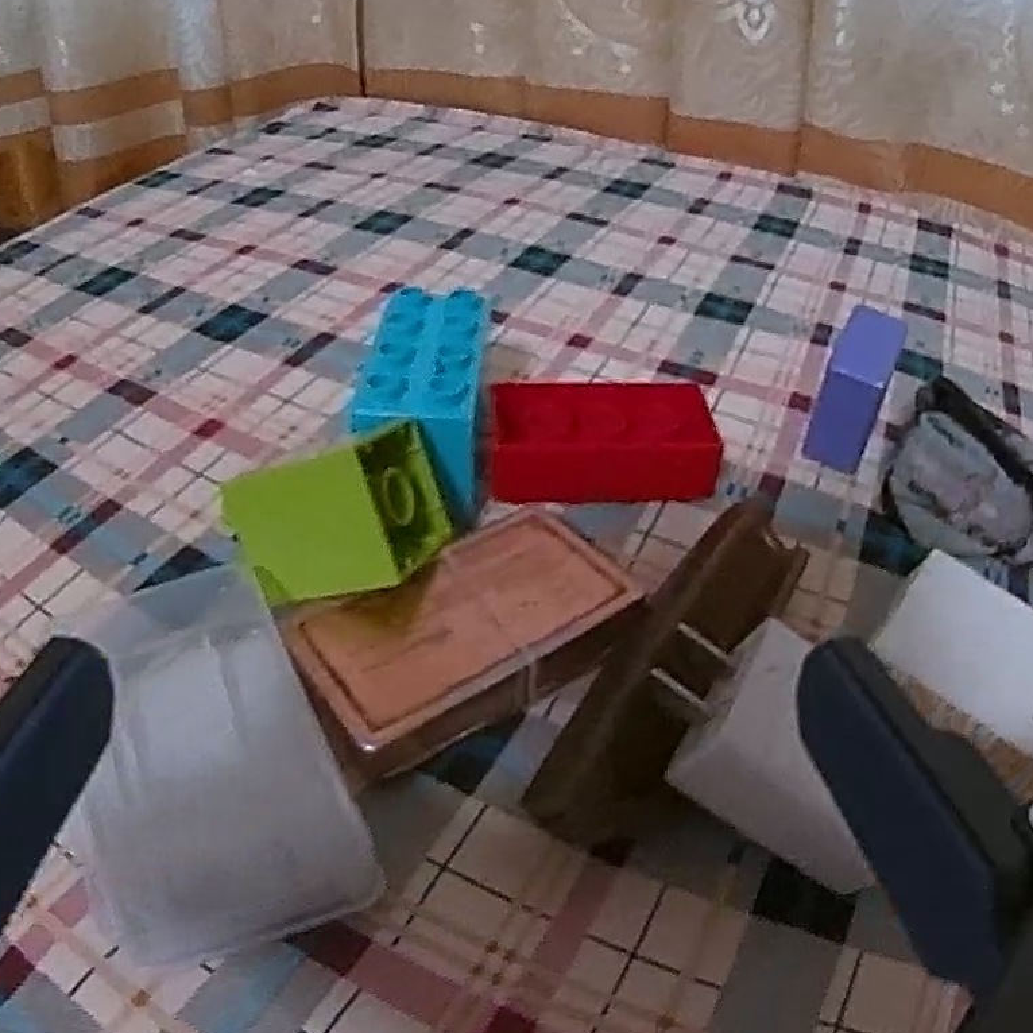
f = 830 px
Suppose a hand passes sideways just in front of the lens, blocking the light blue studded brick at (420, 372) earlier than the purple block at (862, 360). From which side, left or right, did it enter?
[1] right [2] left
2
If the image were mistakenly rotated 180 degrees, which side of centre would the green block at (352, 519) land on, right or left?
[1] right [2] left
1
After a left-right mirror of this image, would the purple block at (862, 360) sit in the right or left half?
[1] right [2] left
2
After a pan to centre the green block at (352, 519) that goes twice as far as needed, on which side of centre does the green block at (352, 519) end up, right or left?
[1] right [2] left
1
